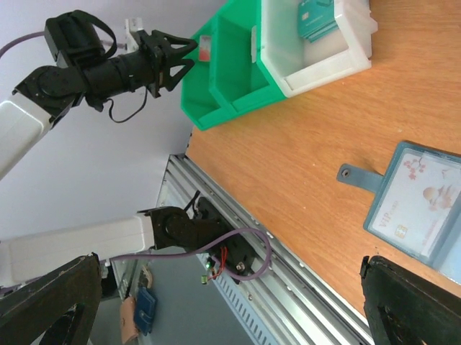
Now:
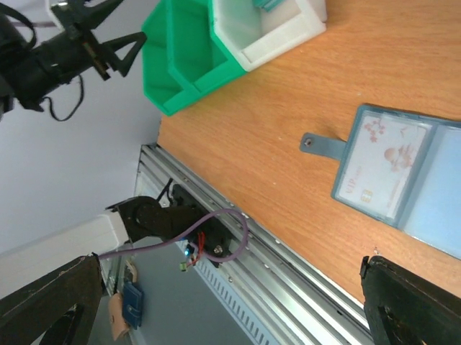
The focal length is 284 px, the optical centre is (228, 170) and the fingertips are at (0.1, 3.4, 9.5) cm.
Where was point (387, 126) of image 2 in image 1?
[427, 166]
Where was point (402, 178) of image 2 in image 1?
[440, 218]
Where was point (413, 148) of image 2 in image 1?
[454, 190]
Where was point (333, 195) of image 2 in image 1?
[366, 227]
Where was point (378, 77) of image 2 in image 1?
[421, 117]
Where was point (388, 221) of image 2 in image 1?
[422, 258]
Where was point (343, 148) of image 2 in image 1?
[380, 182]
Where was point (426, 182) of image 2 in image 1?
out of view
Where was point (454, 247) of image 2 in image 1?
out of view
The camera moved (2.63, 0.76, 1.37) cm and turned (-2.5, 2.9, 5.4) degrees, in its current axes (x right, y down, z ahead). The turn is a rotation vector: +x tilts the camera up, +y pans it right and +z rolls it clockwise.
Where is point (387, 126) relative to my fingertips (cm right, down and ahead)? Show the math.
Same point in image 1: (427, 166)
Lens distortion: small, but the parallax is too slight for a reliable depth
Depth by eye ≈ 26.0 cm
Right of the camera = (x − centre x) × depth / focal length = (387 − 228) × 26.0 / 284 = 14.6 cm
Down from the camera = (y − centre y) × depth / focal length = (126 − 170) × 26.0 / 284 = -4.0 cm
Offset = (right, down, depth) − fingertips = (14.6, -4.0, 26.0) − (0.1, 3.4, 9.5) = (14.5, -7.4, 16.5) cm
Between the fingers? no
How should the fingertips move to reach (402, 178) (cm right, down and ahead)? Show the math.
Same point in image 1: (440, 218)
Lens distortion: small, but the parallax is too slight for a reliable depth
Depth by eye ≈ 24.9 cm
Right of the camera ≈ 15.4 cm
Down from the camera ≈ 0.8 cm
Offset = (right, down, depth) − fingertips = (15.4, 0.8, 24.9) − (0.1, 3.4, 9.5) = (15.3, -2.6, 15.4) cm
Between the fingers? no
